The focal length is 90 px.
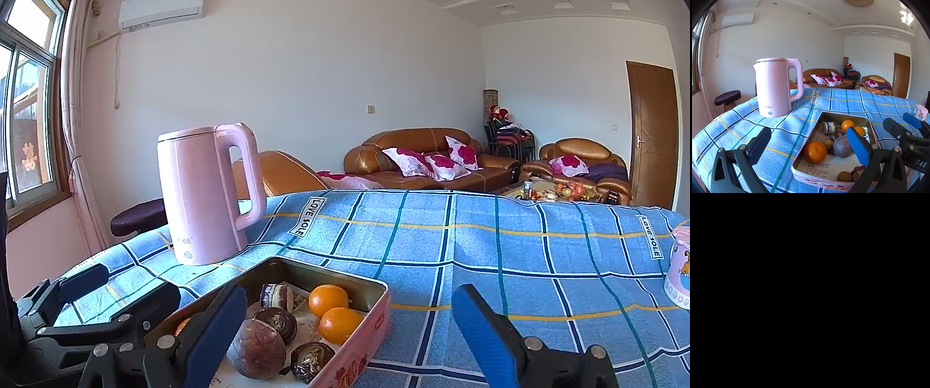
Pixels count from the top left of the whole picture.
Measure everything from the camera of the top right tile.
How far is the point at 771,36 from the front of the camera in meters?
1.698

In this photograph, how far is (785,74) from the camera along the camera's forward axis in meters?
0.309

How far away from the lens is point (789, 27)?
6.203 ft

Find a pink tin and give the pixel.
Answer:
(826, 183)

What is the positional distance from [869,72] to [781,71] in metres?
4.319

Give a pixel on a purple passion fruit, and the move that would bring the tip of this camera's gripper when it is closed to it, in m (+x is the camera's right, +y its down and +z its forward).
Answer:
(842, 146), offset (0.065, 0.051, 0.020)

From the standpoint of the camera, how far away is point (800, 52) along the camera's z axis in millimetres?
2421

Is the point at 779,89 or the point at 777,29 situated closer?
the point at 779,89

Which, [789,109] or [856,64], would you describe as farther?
[856,64]

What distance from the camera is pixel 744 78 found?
1619 millimetres

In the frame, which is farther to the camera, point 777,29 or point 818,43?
point 818,43

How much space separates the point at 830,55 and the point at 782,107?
3692mm

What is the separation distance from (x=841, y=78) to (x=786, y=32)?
259.6 cm

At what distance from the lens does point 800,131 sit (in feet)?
0.818

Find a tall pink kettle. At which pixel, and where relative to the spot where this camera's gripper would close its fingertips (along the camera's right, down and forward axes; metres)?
(775, 87), offset (-0.114, -0.082, 0.168)

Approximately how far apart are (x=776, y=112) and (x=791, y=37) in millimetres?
2570

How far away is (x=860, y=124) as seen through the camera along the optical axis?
23.9 cm

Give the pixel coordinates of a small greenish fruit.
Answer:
[828,144]

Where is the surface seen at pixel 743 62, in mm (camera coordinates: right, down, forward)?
(-1423, -880, 1496)

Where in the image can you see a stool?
(727, 96)

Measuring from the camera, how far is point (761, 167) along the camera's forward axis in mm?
127

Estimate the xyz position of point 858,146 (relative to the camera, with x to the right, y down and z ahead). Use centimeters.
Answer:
(5.1, 4.5, 7.4)
